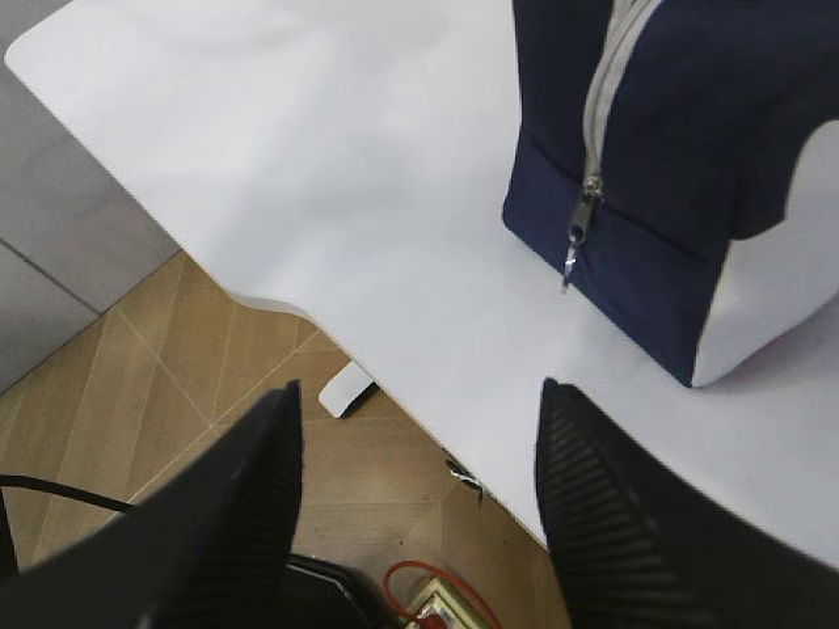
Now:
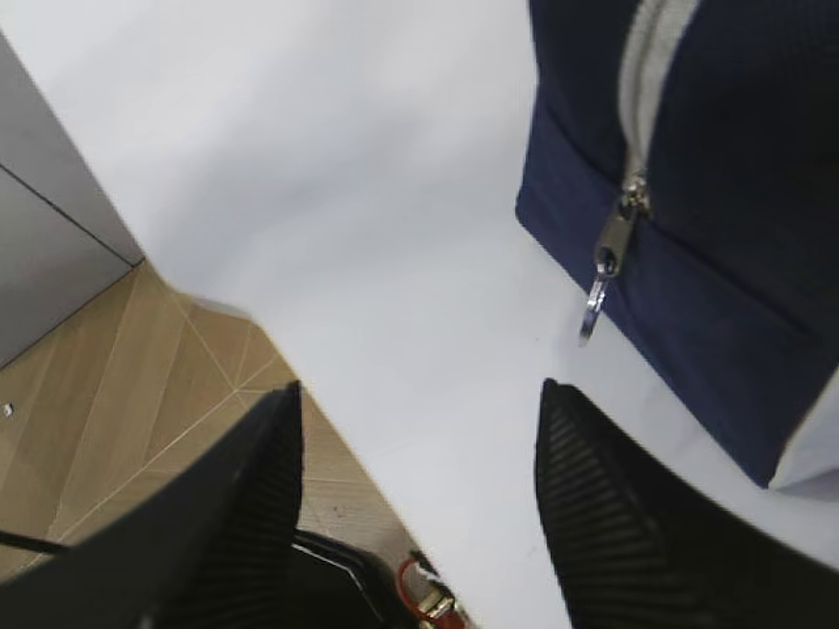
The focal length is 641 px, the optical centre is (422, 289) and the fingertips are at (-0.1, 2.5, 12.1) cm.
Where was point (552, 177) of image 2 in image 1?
[532, 184]
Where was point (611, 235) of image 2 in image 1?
[578, 216]
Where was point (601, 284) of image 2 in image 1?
[573, 250]
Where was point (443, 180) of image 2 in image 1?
[442, 200]
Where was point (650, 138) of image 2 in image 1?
[602, 148]
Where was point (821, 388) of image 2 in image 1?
[715, 294]
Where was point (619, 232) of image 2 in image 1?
[583, 213]
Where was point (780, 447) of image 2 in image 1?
[694, 350]
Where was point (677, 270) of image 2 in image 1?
[622, 233]
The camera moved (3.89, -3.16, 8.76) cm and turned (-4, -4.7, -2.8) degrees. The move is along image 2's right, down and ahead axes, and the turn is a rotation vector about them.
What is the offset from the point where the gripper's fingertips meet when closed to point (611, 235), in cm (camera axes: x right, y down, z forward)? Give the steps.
Match in image 1: (578, 216)
Lens distortion: small
Without the rotation = (578, 216) rotated by (4, 4.7, 2.8) degrees = (642, 177)
Shift in y = 177 - 235 = -58 px
Pixels from centre = 177 - 289 = -112 px
Depth = (focal length × move down - pixels from centre × move ahead) / shift = (641 × (-3.16) - (-112) × 8.76) / (-58) = (-2025.56 - (-981.12)) / (-58) = -1044.44 / (-58) = 18.0 cm
Right of the camera = (x - centre x) × depth / focal length = (611 - 422) × 18.0 / 641 = 5.3 cm
Down from the camera = (y - centre y) × depth / focal length = (235 - 289) × 18.0 / 641 = -1.5 cm
From the fingertips = (right, down, depth) - fingertips = (5.3, -1.5, 18.0) - (-0.1, 2.5, 12.1) = (5.4, -4.0, 5.9) cm
Between the fingers? no
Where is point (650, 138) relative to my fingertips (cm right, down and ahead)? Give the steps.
Match in image 1: (602, 148)
Lens distortion: small
Without the rotation = (602, 148) rotated by (4, 4.7, 2.8) degrees = (672, 106)
Shift in y = 106 - 138 = -32 px
Pixels from centre = 106 - 289 = -183 px
Depth = (focal length × move down - pixels from centre × move ahead) / shift = (641 × (-3.16) - (-183) × 8.76) / (-32) = (-2025.56 - (-1603.08)) / (-32) = -422.48 / (-32) = 13.2 cm
Right of the camera = (x - centre x) × depth / focal length = (650 - 422) × 13.2 / 641 = 4.7 cm
Down from the camera = (y - centre y) × depth / focal length = (138 - 289) × 13.2 / 641 = -3.1 cm
From the fingertips = (right, down, depth) - fingertips = (4.7, -3.1, 13.2) - (-0.1, 2.5, 12.1) = (4.8, -5.6, 1.1) cm
Between the fingers? no
